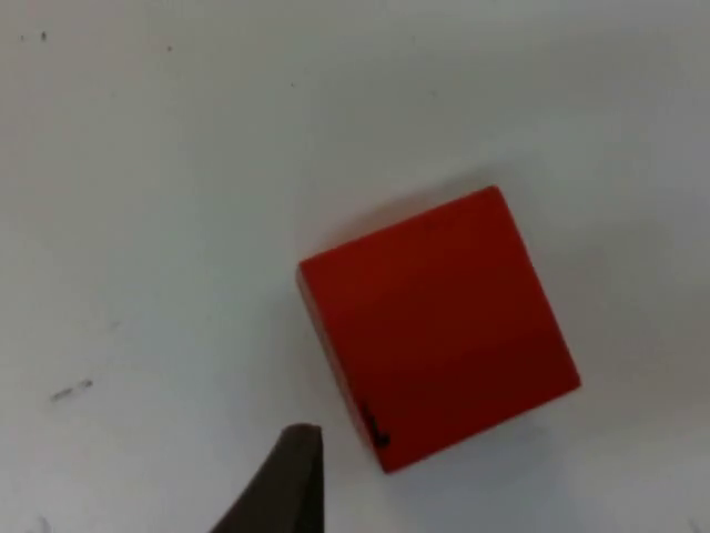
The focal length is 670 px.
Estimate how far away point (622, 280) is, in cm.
20.8
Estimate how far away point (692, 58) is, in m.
0.216
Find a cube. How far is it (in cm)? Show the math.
Position in the image: (439, 324)
Endpoints: (393, 224), (480, 432)
Size in the image = sqrt((480 - 393)^2 + (432 - 224)^2) = 225 px
True size: about 5.0 cm
Distance from the camera = focal length * true size / size in the image = 670 * 5.0 / 225 = 14.9 cm
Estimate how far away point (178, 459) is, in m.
0.186
